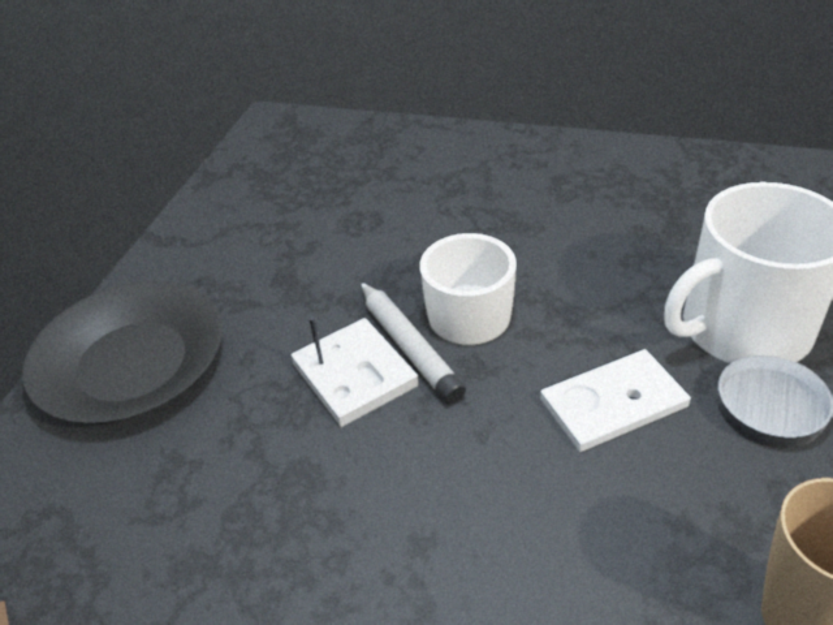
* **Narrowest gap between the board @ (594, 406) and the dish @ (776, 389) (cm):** 1.8
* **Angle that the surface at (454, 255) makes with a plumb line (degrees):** 2
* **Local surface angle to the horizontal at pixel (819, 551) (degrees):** 82
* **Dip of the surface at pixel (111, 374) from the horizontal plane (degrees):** 0
